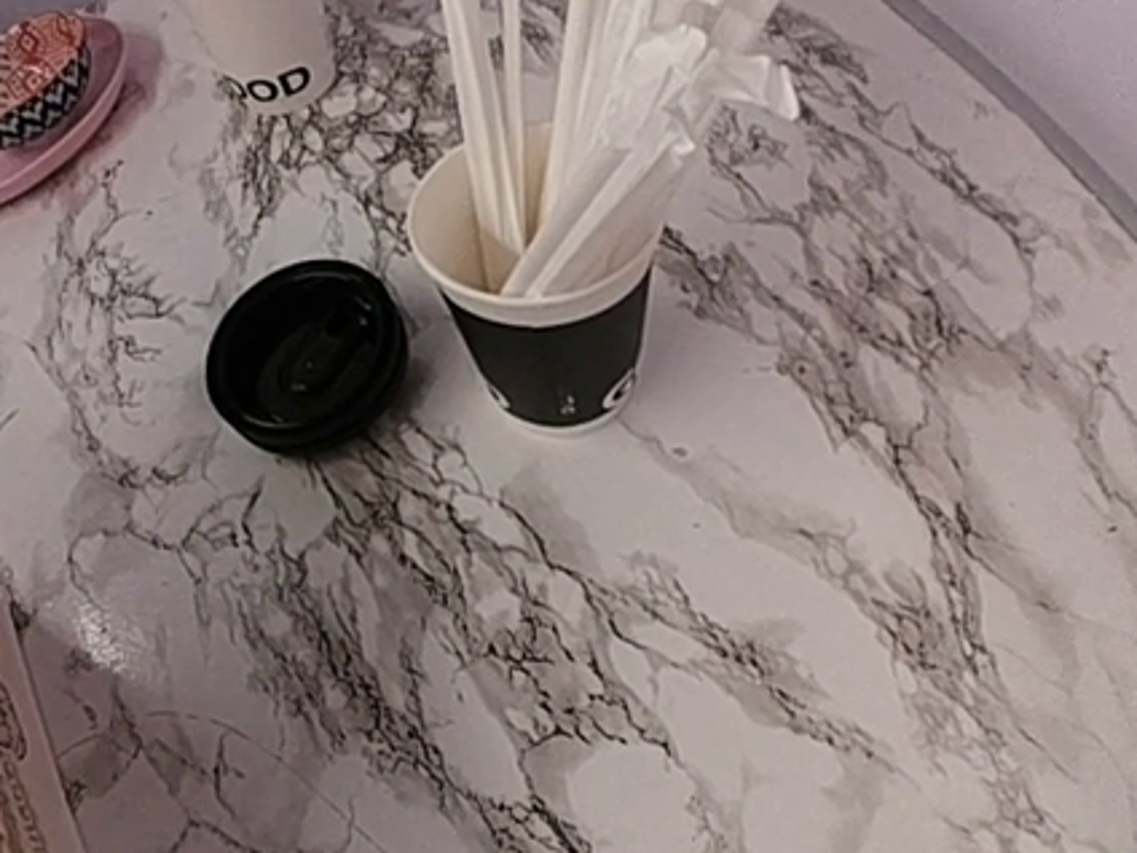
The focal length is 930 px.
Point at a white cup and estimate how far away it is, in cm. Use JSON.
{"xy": [256, 14], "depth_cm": 45.2}
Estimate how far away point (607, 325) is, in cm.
31.3
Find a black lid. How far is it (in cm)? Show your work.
Location: (309, 350)
Edge pixels: (236, 429), (382, 283)
Size in pixels = √((382 - 236)² + (429 - 283)²) = 206 px
Actual size ≈ 8.9 cm
Depth = focal length × actual size / size in pixels = 930 × 8.9 / 206 = 40.2 cm
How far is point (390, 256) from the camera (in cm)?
45.3
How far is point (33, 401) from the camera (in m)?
0.456
